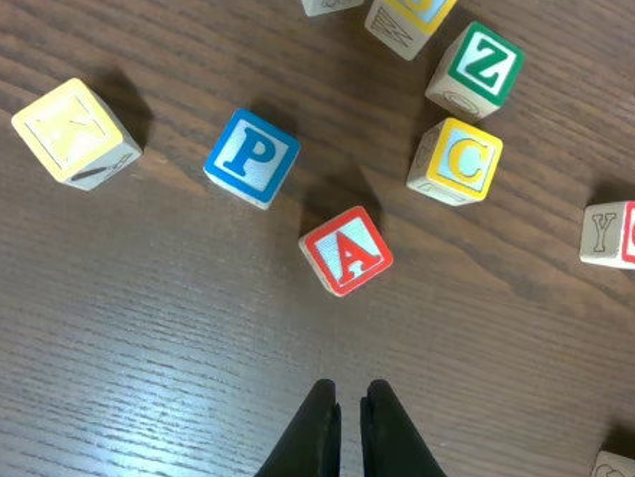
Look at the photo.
**Along the viewing direction, how far away is the spot at (167, 470)?**
21.7 cm.

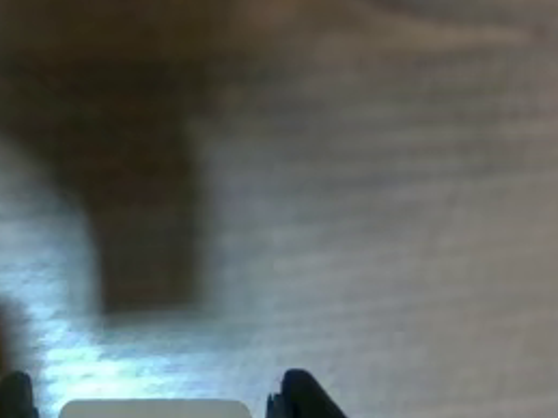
**Along the viewing direction, how far away is the spot at (511, 401)?**
16.9 cm.

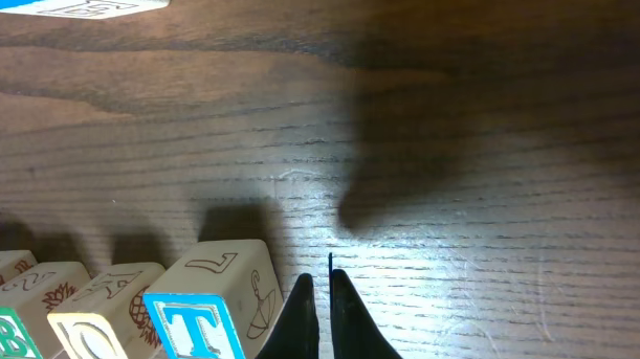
**Along the viewing direction, how far away is the spot at (280, 196)?**
11.3 cm.

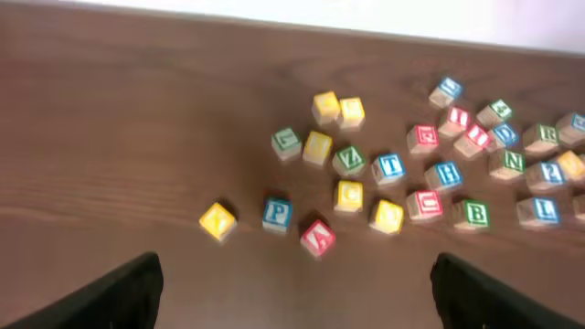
**Along the viewing direction, how far away is the spot at (68, 100)?**
42.2 cm.

